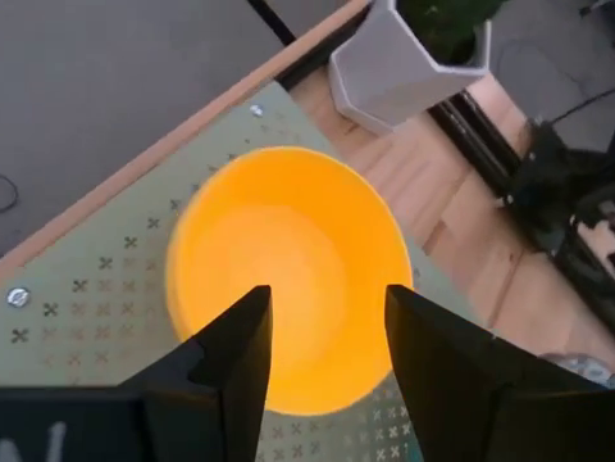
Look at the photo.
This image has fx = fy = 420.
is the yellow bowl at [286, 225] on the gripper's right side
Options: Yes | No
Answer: No
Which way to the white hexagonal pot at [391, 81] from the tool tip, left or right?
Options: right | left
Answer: right
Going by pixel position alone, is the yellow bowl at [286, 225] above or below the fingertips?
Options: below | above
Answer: above
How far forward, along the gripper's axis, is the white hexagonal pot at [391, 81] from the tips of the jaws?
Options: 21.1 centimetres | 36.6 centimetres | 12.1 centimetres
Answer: 36.6 centimetres
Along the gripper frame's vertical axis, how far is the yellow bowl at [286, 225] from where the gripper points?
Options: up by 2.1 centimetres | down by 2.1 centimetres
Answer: down by 2.1 centimetres
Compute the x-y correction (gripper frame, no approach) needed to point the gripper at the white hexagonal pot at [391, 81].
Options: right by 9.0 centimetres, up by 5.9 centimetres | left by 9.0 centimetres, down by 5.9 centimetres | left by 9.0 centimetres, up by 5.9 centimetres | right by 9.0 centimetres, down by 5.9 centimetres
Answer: right by 9.0 centimetres, up by 5.9 centimetres
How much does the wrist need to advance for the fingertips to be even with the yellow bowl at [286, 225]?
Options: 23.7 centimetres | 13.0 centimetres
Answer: 13.0 centimetres
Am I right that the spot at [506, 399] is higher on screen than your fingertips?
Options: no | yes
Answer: no
